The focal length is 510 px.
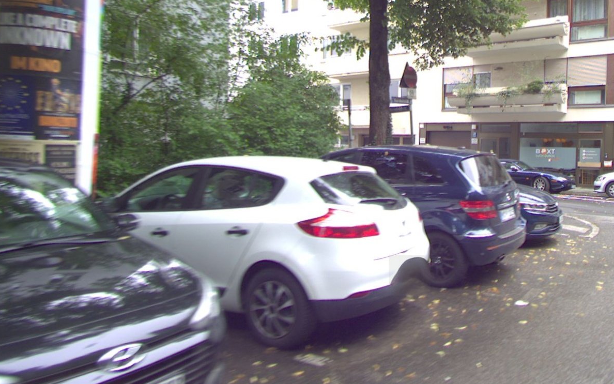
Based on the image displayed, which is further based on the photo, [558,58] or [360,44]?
[558,58]

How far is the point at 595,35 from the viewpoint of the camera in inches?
803

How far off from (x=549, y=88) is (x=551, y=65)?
7.39 feet

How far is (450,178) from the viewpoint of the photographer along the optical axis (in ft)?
18.7

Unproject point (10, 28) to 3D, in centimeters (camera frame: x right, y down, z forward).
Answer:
(-378, -204, 706)

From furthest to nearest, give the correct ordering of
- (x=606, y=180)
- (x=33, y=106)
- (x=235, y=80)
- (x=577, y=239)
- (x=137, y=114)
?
(x=606, y=180) > (x=235, y=80) > (x=137, y=114) > (x=577, y=239) > (x=33, y=106)

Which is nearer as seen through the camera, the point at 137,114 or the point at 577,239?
the point at 577,239

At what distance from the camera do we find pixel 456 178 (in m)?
5.69

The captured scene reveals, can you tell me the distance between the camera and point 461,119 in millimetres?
24913

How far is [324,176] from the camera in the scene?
424 cm

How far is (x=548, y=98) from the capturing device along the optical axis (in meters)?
20.2

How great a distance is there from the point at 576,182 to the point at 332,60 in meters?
15.7

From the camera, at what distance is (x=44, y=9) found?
7063 mm

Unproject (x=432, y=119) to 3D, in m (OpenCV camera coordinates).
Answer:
(6.61, -3.65, 26.14)

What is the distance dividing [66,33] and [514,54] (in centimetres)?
2063

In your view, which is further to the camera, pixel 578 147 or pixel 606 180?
pixel 578 147

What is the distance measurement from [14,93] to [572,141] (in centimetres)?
2452

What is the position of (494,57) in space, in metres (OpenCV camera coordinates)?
(9.05, -6.21, 23.44)

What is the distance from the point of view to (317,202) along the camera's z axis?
4085 millimetres

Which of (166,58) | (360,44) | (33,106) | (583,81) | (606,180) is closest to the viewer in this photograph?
(33,106)

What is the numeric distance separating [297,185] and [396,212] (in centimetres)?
84

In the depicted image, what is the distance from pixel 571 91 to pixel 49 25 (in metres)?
20.9

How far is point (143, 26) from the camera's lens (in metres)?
11.2
